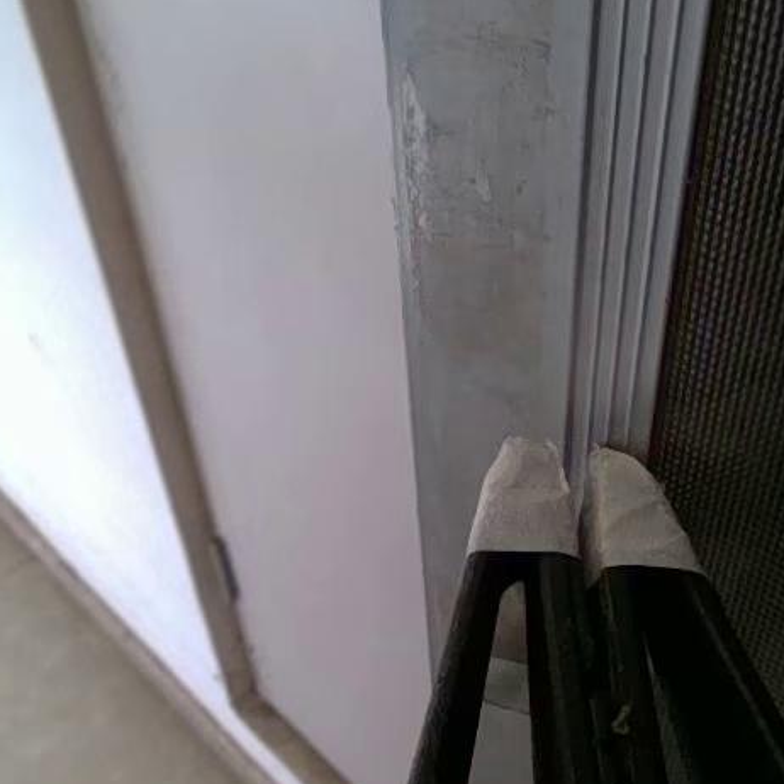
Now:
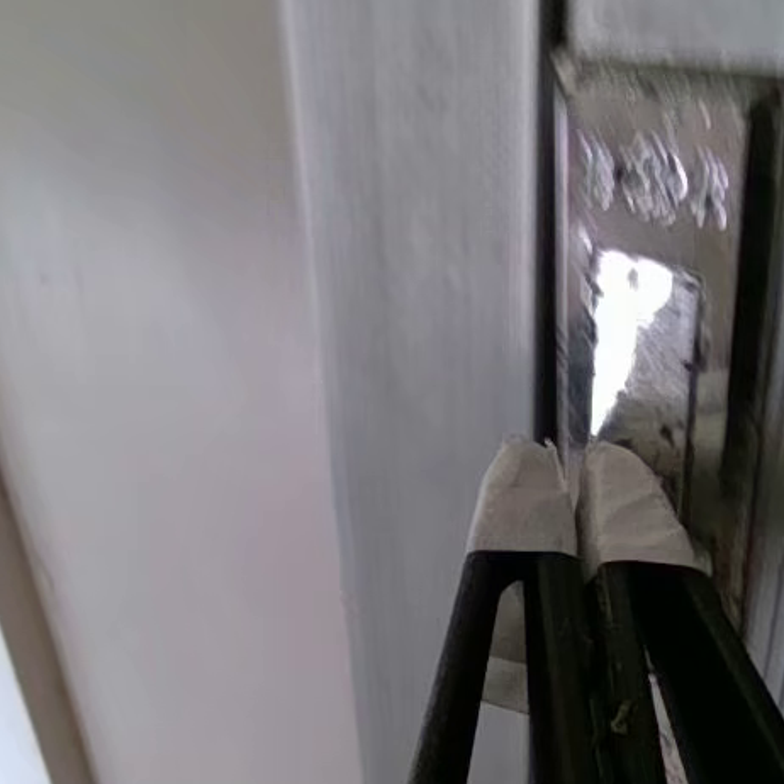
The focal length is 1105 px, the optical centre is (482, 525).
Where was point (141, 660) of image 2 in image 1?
[212, 159]
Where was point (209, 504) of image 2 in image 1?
out of view
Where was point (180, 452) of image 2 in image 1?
out of view
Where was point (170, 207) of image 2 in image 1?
out of view
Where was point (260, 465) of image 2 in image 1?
out of view
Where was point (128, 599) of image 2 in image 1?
[199, 76]
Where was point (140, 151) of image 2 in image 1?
out of view
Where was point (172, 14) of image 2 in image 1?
out of view
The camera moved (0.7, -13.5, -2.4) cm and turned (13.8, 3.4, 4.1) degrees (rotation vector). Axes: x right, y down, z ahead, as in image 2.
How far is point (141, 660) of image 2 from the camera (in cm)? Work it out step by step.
In image 1: (212, 159)
Lens distortion: small
Without the rotation = (212, 159) rotated by (-13.8, -3.4, -4.1) degrees = (140, 455)
Shift in y = 455 - 660 = -205 px
Pixels from centre = 455 - 525 = -70 px
Depth = (focal length * move down - pixels from centre * move ahead) / shift = (1105 * (-13.5) - (-70) * (-2.4)) / (-205) = (-14917.5 - 168) / (-205) = -15085.5 / (-205) = 73.6 cm
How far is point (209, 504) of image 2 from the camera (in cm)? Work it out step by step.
In image 1: out of view, so can't triangulate
Estimated depth: about 56.5 cm
